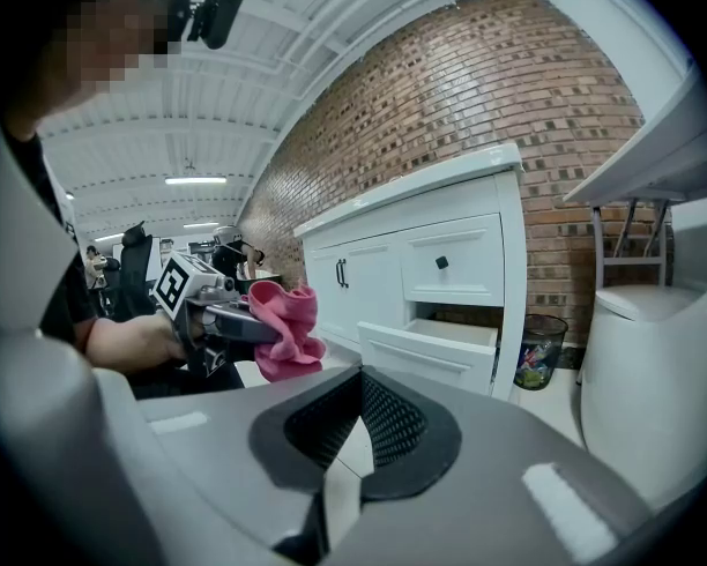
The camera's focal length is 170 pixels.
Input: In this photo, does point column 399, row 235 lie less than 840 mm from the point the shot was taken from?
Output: Yes.
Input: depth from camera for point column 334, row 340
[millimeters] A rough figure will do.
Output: About 915 mm.
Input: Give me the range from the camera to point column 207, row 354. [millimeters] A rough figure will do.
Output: About 179 mm.
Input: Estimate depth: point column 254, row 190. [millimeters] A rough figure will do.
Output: About 3057 mm.
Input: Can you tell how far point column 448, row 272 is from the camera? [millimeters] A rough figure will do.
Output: About 433 mm.
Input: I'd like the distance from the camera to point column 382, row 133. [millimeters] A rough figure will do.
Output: About 950 mm.
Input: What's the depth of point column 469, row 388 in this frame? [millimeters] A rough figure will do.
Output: About 235 mm.
